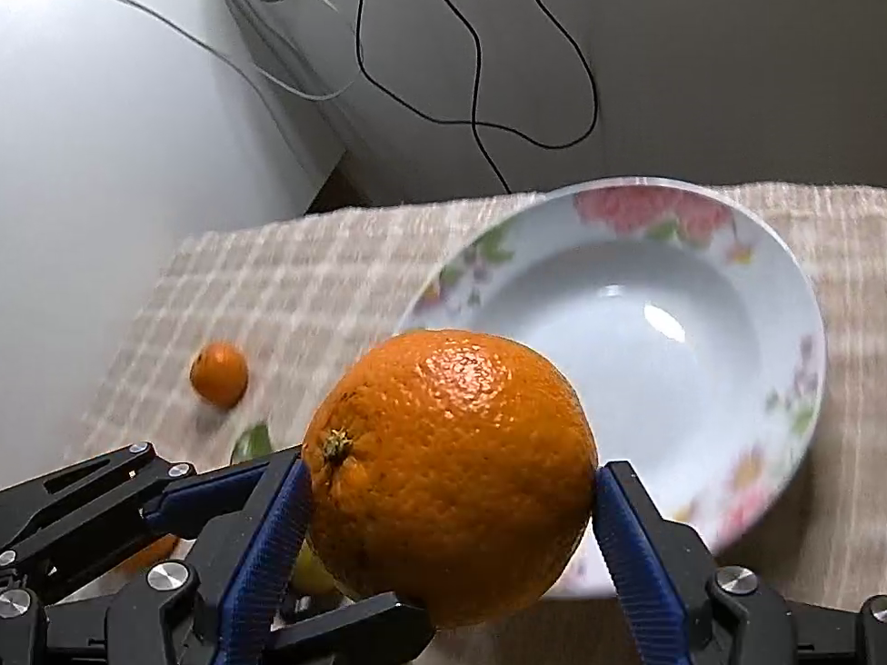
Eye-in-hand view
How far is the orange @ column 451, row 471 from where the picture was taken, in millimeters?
104
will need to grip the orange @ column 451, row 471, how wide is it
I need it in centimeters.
6.5
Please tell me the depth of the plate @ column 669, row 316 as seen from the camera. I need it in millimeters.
222
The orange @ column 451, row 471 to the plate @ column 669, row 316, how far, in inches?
6.1
